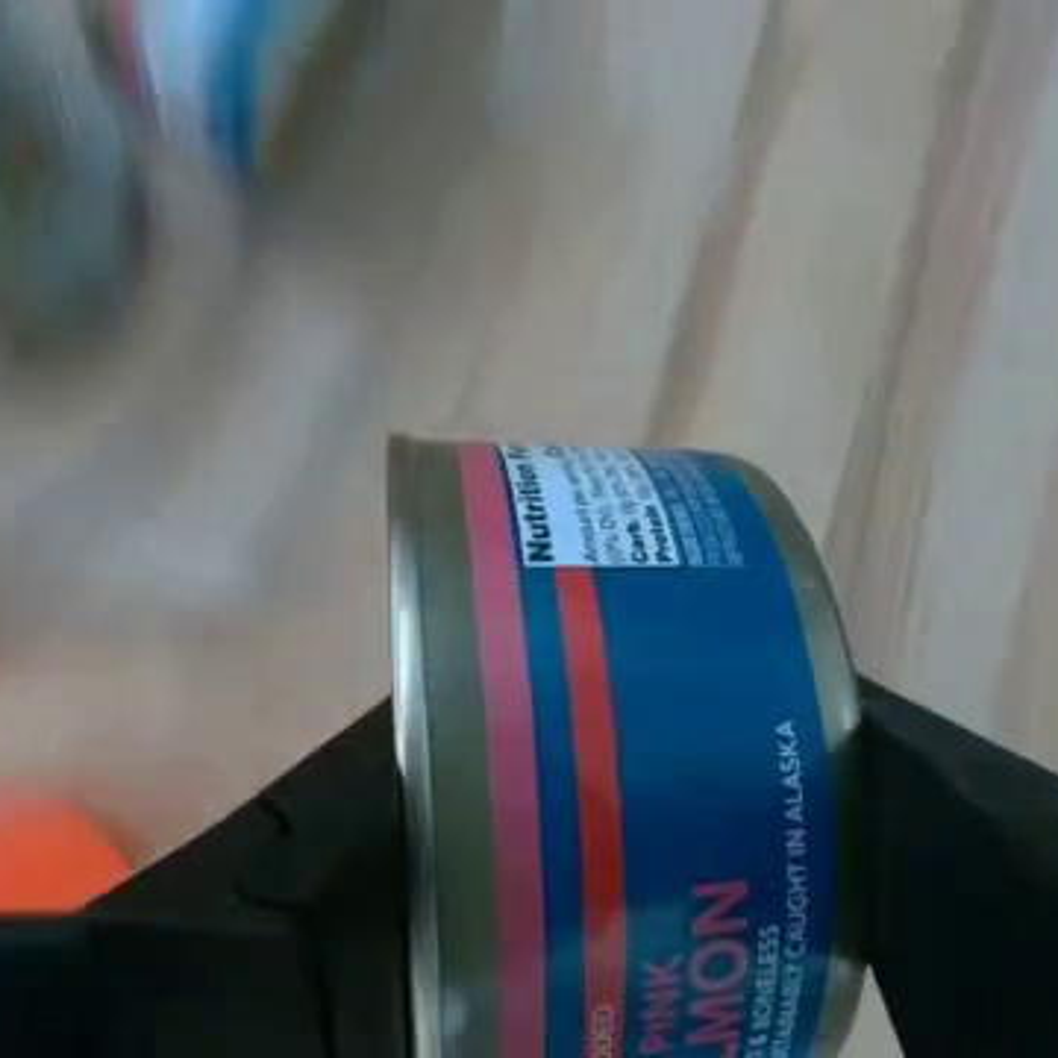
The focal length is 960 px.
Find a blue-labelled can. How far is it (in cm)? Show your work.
Position in the image: (618, 747)
Endpoints: (399, 752), (848, 742)
Apparent size = sqrt((848 - 399)^2 + (752 - 742)^2) = 449 px
Real size ≈ 3.9 cm
Depth = focal length * real size / apparent size = 960 * 3.9 / 449 = 8.3 cm
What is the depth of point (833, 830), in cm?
8.2
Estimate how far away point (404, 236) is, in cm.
23.3
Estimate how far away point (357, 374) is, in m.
0.230
